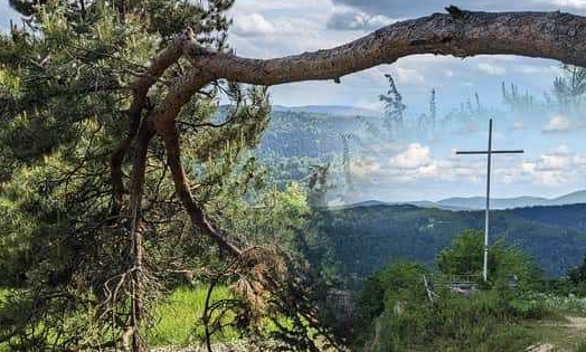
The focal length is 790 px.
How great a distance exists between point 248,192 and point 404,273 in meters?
2.90

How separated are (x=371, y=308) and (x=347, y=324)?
2.48 m

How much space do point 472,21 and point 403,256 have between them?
9284 mm

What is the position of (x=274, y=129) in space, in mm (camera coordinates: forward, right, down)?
(13757, -317, -819)

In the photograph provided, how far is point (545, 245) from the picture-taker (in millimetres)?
19895

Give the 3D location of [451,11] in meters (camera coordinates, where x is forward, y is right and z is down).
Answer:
(3.28, 0.67, -0.69)

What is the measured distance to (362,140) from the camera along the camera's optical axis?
12.2m

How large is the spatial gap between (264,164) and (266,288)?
520 centimetres

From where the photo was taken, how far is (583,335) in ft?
32.8

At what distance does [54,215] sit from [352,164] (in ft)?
20.9

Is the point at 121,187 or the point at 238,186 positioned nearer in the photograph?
the point at 121,187

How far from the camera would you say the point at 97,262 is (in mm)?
6357

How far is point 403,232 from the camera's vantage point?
14.1 meters

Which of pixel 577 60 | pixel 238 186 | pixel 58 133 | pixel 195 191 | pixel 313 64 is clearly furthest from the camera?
pixel 238 186

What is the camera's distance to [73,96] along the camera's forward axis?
5.91m

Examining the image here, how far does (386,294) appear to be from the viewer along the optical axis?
10.8 meters

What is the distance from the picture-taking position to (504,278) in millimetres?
11928

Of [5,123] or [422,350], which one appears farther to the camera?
[422,350]

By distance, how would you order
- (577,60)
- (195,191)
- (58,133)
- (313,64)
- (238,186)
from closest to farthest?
(577,60), (313,64), (58,133), (195,191), (238,186)

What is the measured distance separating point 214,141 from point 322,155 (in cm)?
476

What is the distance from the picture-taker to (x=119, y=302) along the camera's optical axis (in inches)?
228

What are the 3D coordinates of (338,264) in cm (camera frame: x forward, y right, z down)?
(762, 44, 86)

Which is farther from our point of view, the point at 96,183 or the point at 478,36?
the point at 96,183
